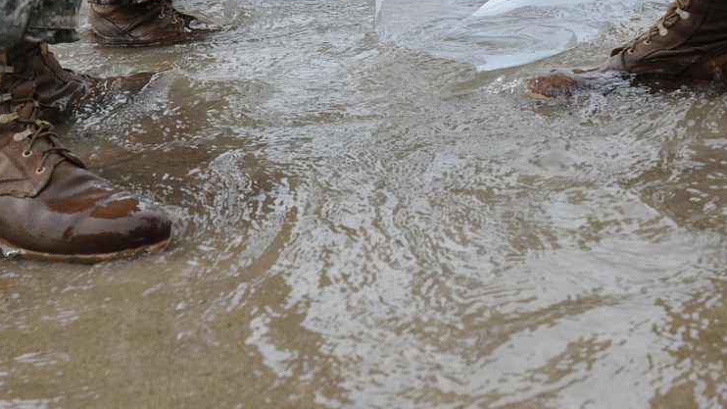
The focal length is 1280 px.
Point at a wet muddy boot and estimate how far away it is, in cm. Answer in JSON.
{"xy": [681, 45], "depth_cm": 161.5}
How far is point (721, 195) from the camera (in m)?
1.326
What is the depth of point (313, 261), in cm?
126.3
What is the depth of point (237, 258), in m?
1.278
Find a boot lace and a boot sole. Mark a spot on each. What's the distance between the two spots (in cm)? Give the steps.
Boot lace: pixel (26, 114), depth ≈ 140.0 cm
Boot sole: pixel (14, 250), depth ≈ 133.2 cm
Difference across the image ≈ 14.1 cm
Depth difference = 140.0 - 133.2 = 6.8 cm
Straight-line distance = √(difference across the image² + depth difference²) = √(14.1² + 6.8²) = 15.7 cm
